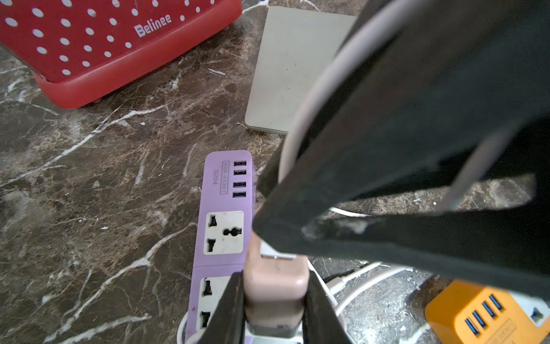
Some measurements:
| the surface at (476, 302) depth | 16 centimetres. |
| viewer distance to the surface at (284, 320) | 8 centimetres. |
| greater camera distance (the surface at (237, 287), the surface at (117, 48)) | The surface at (117, 48). |
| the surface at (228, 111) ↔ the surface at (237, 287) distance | 22 centimetres. |
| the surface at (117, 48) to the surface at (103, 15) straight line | 3 centimetres. |
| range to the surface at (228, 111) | 26 centimetres. |
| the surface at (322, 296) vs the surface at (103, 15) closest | The surface at (322, 296). |
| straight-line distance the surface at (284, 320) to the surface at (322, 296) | 2 centimetres. |
